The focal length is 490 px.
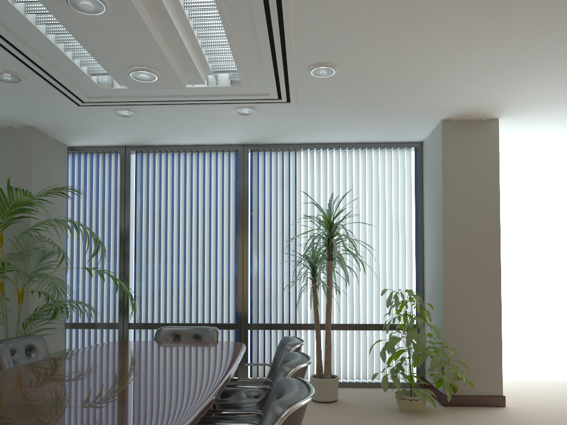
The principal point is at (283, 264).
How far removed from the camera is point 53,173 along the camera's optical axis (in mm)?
5892

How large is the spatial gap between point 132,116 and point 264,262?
7.69ft

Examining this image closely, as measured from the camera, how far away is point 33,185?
545 cm

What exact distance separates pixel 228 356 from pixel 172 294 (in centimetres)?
283

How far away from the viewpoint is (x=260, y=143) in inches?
241

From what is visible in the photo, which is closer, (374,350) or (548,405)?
(548,405)

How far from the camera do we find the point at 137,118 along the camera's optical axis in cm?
519

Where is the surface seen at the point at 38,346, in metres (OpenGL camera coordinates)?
(-2.06, -0.69, -4.10)

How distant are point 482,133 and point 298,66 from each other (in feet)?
7.81

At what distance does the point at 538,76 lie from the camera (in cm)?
411

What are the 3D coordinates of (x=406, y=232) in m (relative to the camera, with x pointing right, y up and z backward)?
(1.56, 0.41, -6.20)

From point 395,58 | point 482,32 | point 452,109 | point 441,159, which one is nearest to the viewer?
point 482,32

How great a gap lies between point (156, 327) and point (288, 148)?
280 centimetres

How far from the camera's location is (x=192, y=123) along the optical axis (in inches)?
210

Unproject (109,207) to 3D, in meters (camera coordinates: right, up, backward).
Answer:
(-2.27, 0.74, -6.38)

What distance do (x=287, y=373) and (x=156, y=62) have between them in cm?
235

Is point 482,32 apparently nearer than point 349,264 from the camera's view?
Yes

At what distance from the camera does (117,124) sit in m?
5.38

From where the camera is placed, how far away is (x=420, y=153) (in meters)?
6.06

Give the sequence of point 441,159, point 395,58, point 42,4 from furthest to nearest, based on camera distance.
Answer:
point 441,159 > point 395,58 > point 42,4

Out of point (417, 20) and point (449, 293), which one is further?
point (449, 293)

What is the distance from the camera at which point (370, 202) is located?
6.18 meters

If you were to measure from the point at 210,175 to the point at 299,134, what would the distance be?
1.34m
